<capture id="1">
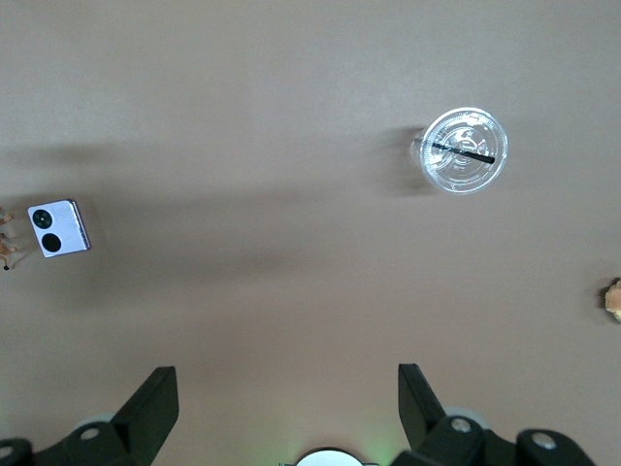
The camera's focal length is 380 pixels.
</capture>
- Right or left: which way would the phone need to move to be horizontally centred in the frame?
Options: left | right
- right
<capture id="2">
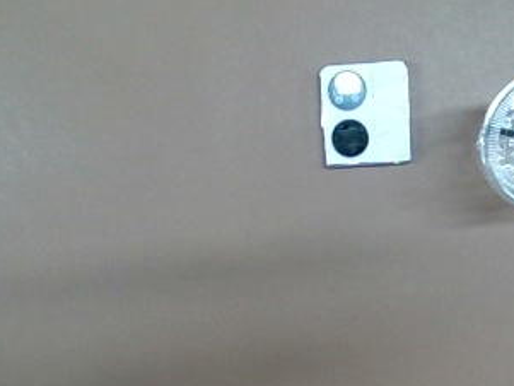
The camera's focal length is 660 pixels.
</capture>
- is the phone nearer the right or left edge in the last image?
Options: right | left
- right
